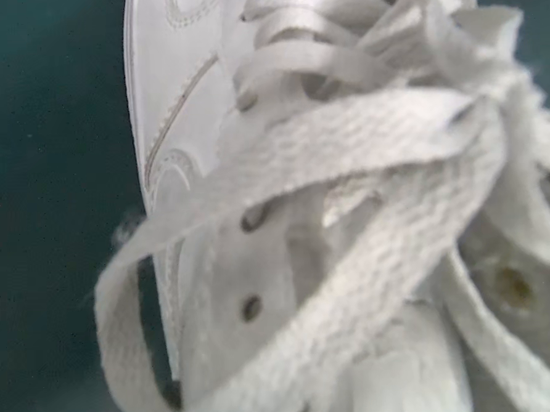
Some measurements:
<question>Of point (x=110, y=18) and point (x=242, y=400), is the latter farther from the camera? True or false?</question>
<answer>False.</answer>
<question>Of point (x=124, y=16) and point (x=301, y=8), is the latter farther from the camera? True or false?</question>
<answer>False.</answer>
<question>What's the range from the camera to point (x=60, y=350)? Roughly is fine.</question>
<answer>Around 141 millimeters.</answer>
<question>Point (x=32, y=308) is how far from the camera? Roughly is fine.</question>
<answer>Around 138 millimeters.</answer>
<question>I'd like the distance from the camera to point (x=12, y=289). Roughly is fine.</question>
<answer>Around 136 millimeters.</answer>
